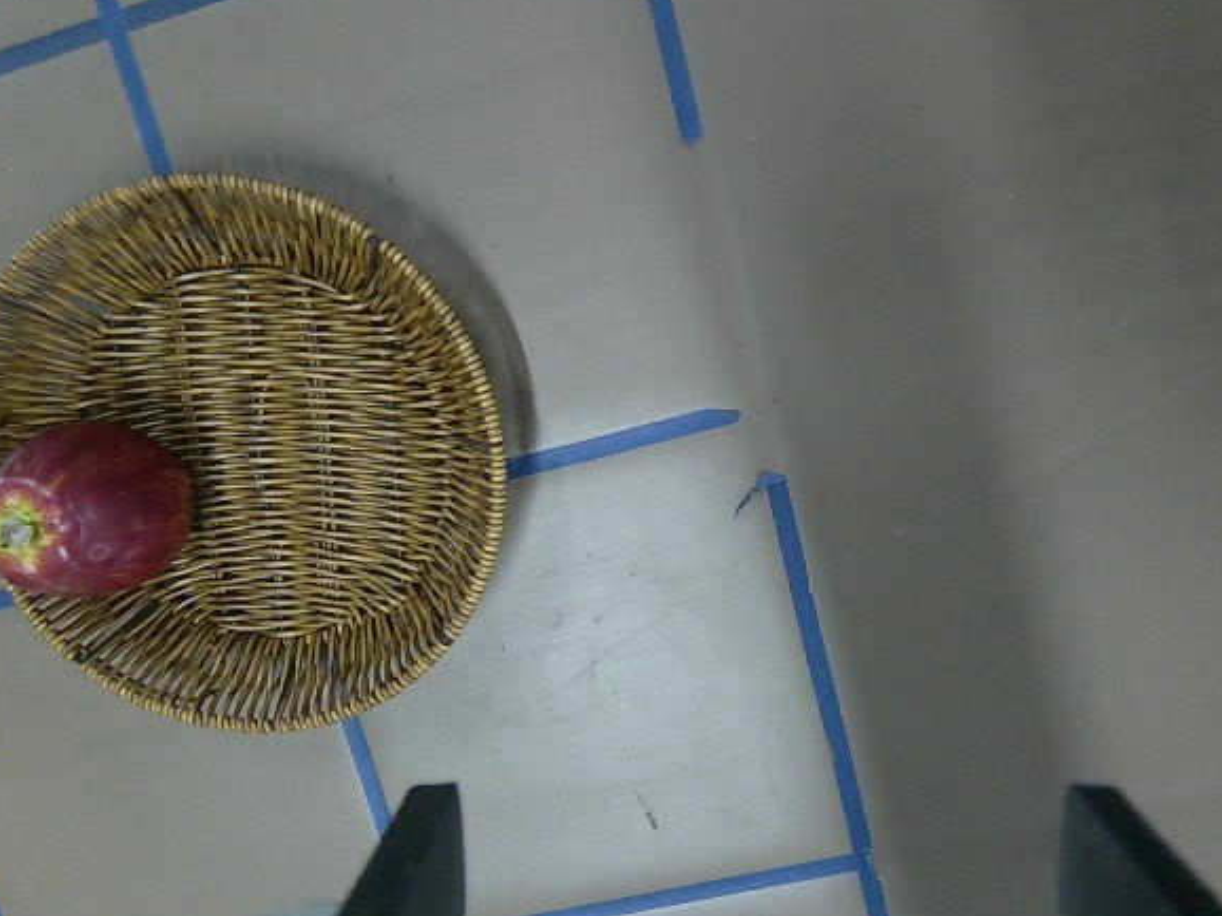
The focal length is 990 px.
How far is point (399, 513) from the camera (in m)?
0.47
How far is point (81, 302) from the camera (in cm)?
44.8
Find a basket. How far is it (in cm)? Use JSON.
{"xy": [216, 313], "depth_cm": 45.7}
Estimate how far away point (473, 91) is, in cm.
43.3
